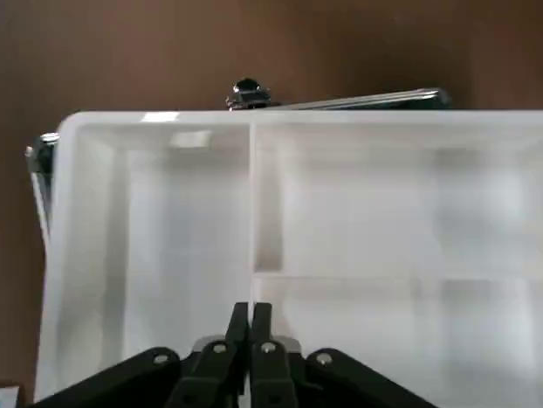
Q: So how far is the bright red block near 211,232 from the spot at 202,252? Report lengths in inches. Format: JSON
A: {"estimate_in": null}
